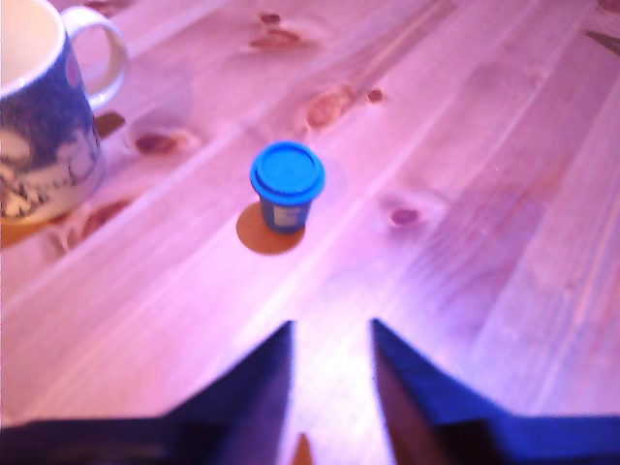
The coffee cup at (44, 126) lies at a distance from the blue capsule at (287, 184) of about eleven centimetres.
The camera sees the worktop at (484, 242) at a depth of twenty-five centimetres.
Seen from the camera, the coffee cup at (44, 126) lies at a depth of nineteen centimetres.
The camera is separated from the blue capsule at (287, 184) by twenty-one centimetres.
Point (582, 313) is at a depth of twenty-three centimetres.
